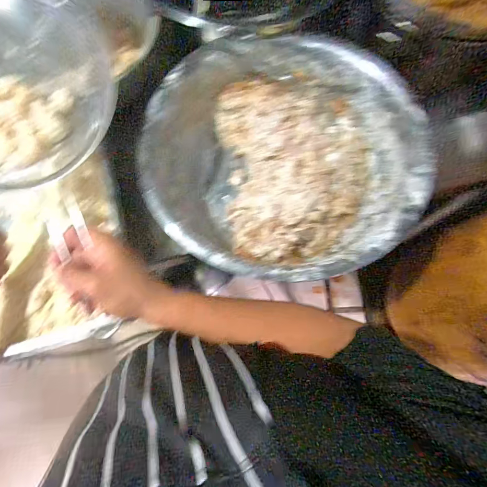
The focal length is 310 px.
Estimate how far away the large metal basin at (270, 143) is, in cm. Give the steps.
Endpoints: (137, 160), (437, 160)
Physical span ≈ 41.9 cm
Span in pixels = 437 − 137 = 300 px
Distance = focal length × physical span ÷ span in pixels = 310 × 41.9 ÷ 300 = 43.3 cm
